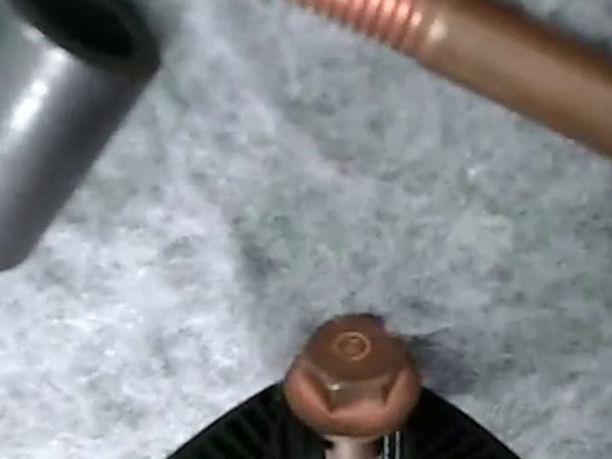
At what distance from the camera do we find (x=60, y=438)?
150 millimetres

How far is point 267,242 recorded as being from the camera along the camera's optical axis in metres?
0.120

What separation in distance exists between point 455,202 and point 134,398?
7.6 centimetres

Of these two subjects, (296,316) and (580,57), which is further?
(296,316)

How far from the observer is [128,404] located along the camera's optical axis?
144 millimetres

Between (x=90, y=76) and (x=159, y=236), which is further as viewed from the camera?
(x=159, y=236)

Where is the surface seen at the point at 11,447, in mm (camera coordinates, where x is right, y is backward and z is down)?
(-63, -152, 47)

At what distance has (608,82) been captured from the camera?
3.60 inches

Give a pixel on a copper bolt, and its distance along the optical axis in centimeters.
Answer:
(355, 378), 10.9 centimeters

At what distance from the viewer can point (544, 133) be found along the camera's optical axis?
0.347 ft

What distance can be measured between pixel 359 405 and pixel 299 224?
3.2cm

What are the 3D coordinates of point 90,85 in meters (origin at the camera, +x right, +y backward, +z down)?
(-0.027, -0.093, -0.018)

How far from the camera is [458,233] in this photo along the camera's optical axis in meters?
0.116

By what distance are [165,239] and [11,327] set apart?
3.7 centimetres

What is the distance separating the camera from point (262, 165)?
0.113 meters

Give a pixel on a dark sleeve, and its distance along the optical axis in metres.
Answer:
(20,113), 0.093 metres

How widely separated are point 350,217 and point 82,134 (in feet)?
0.141

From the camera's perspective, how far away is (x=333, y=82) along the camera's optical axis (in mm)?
105

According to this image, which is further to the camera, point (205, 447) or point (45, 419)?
point (45, 419)
